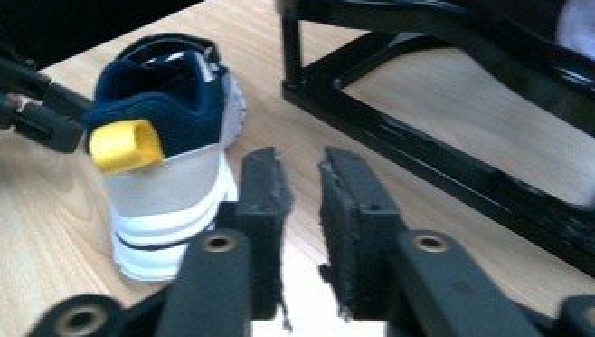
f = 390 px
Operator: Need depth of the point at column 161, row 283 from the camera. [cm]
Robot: 22.4 cm.
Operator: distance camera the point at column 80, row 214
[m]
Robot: 0.264 m.
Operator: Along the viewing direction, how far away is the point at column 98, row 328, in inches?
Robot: 2.1 in.
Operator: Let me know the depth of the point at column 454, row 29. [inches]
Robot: 8.0 in.
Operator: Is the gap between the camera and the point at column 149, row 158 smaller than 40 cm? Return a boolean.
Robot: True
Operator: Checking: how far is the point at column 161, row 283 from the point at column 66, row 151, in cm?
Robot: 11.9 cm.
